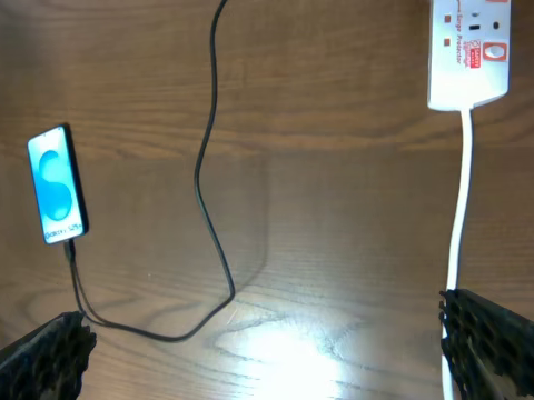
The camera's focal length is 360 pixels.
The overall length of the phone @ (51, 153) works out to 15.3 centimetres.
